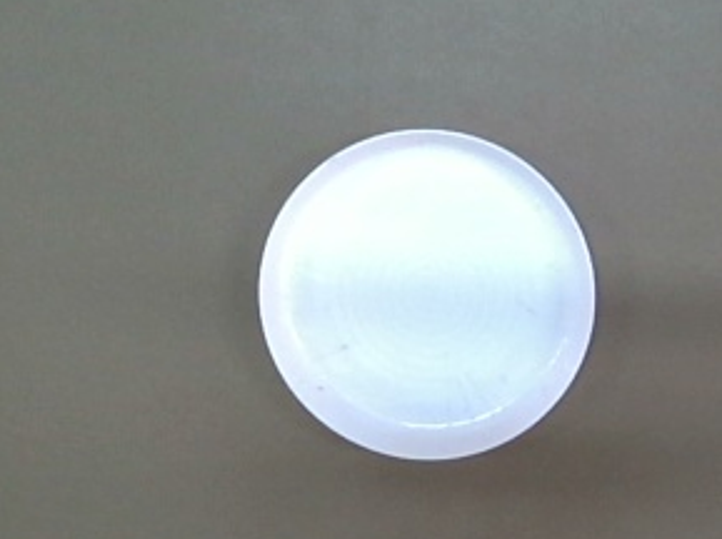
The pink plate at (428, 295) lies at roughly 22 in from the camera.
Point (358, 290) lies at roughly 22 in from the camera.
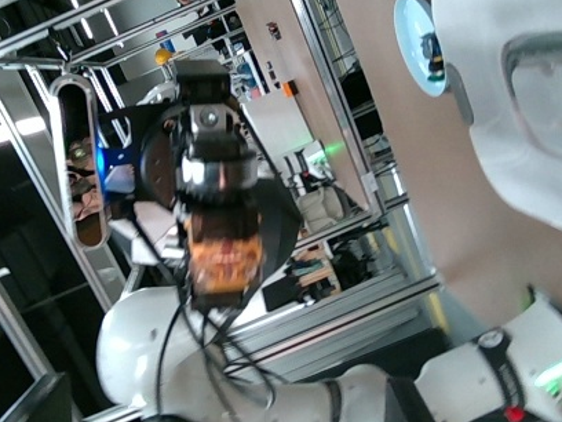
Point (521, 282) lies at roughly 39 in from the camera.
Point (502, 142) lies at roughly 19 in from the camera.
